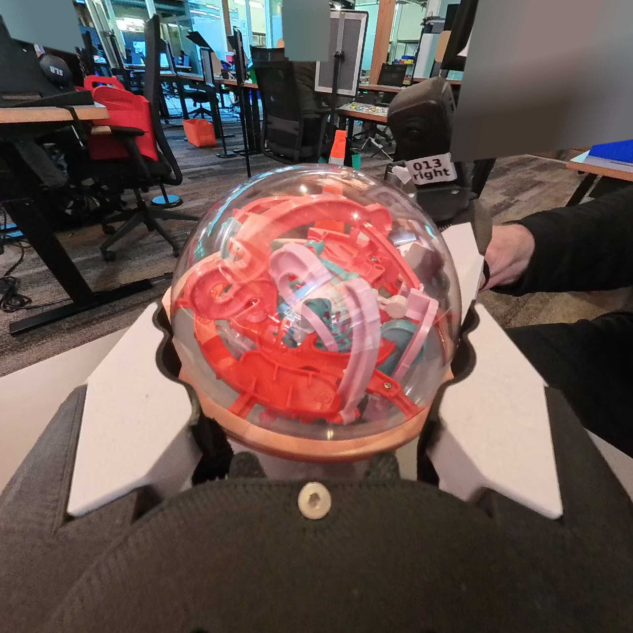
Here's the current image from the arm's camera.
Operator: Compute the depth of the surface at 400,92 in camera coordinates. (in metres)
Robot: About 0.203 metres.
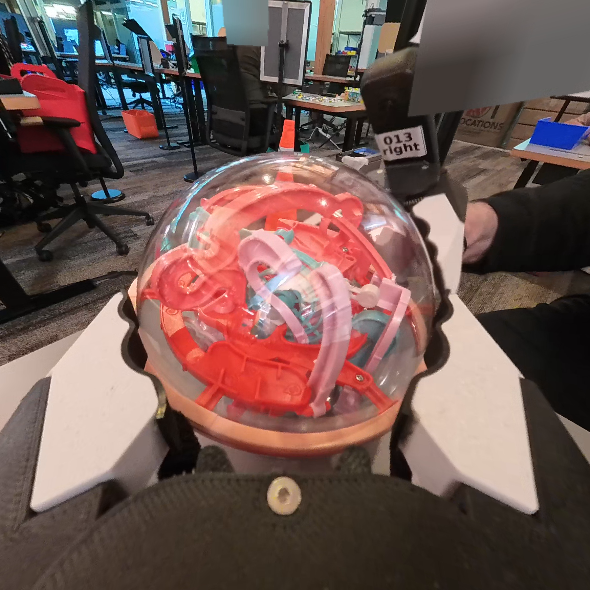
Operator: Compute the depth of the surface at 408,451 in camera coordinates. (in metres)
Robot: About 0.067 metres.
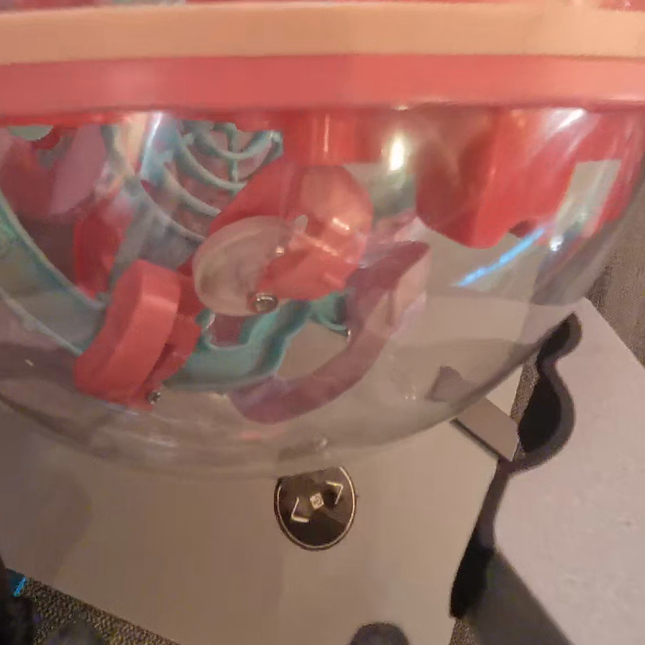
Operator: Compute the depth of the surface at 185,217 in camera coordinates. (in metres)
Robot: About 0.067 metres.
